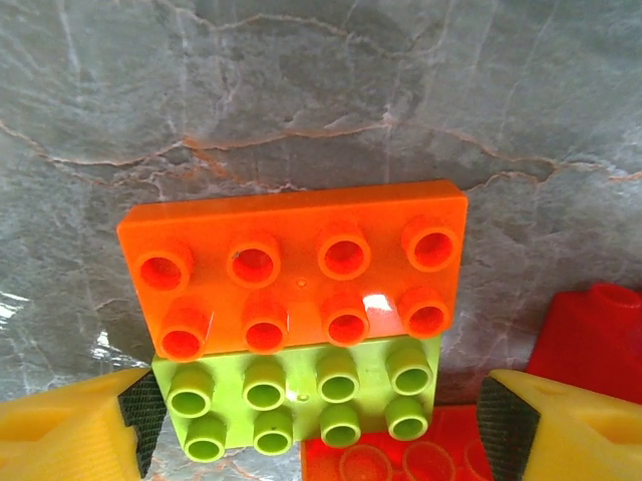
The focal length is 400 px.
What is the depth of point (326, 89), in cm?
7.0
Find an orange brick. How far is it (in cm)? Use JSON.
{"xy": [302, 276], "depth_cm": 7.5}
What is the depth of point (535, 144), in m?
0.077
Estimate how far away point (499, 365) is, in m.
0.105
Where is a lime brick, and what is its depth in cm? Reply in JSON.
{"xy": [302, 402], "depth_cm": 9.3}
